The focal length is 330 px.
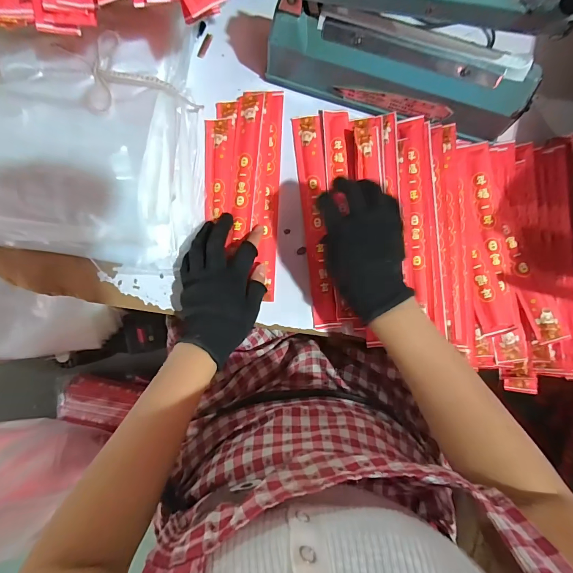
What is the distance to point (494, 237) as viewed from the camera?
0.40 meters

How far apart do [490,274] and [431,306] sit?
0.08 m

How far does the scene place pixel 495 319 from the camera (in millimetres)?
393

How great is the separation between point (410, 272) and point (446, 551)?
281 millimetres

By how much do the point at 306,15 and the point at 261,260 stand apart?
0.895ft

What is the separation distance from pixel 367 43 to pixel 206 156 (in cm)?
22.8

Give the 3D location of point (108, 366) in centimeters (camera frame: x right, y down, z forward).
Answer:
(-47.0, 21.3, 86.1)

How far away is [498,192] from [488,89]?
119 millimetres

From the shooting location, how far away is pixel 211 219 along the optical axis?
0.42m

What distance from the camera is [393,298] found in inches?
13.06

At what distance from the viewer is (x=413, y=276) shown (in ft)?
1.33

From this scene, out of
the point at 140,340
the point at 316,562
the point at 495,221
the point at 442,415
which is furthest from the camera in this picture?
the point at 140,340

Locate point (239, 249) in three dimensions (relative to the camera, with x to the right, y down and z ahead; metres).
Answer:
(-0.056, -0.045, 0.392)

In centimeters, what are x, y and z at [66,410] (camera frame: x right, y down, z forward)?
(-53.7, 30.4, 79.6)

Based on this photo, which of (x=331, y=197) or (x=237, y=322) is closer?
(x=331, y=197)

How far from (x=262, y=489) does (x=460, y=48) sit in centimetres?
46.1

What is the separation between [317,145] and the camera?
0.42 meters

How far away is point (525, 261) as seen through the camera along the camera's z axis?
39.8cm

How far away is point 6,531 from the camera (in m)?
0.39

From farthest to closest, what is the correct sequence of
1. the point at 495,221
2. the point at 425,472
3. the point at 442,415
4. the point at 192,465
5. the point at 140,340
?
the point at 140,340, the point at 495,221, the point at 192,465, the point at 442,415, the point at 425,472

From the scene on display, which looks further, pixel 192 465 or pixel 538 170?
pixel 538 170

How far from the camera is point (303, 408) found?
0.37 meters
